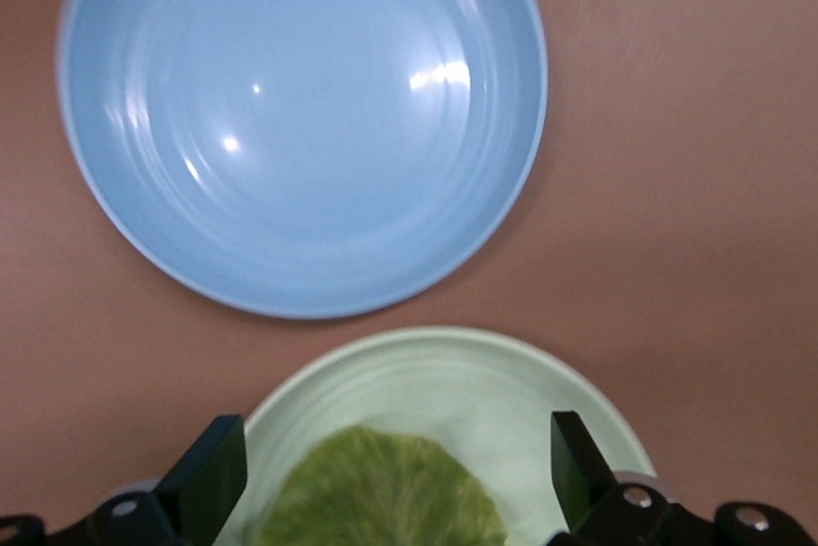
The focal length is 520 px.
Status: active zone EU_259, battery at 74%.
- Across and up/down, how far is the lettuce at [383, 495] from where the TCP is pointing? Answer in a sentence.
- Before approaching the lettuce at [383, 495], the arm must first move 0.9cm left and 5.6cm down.
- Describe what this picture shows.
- A gripper's two black fingers reach in over a pale green plate holding a leafy green item, with an empty blue plate beyond it on a brown surface.
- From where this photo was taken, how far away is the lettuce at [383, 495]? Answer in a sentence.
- The lettuce at [383, 495] appears at a camera distance of 21.4cm.
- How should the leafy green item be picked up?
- Close the fingers on it gently so the soft leaf isn't crushed or torn.
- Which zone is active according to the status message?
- The active zone is EU_259.
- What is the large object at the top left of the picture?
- A blue plate.
